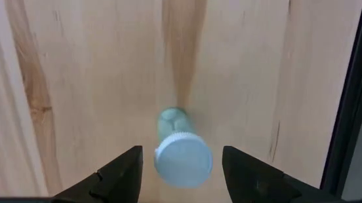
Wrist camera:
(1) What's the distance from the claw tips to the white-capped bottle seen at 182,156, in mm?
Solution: Around 25 millimetres to the white-capped bottle seen at 182,156.
